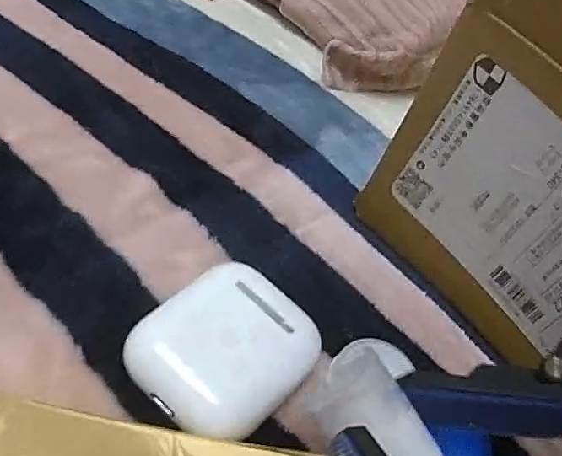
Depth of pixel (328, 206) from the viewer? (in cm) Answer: 22.3 cm.
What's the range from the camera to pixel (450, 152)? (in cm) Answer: 18.9 cm.
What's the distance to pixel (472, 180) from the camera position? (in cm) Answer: 18.8 cm.
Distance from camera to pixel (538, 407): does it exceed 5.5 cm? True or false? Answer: True.
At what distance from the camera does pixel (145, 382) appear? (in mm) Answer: 122 mm.
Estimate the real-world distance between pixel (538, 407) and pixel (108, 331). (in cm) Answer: 12.1 cm.
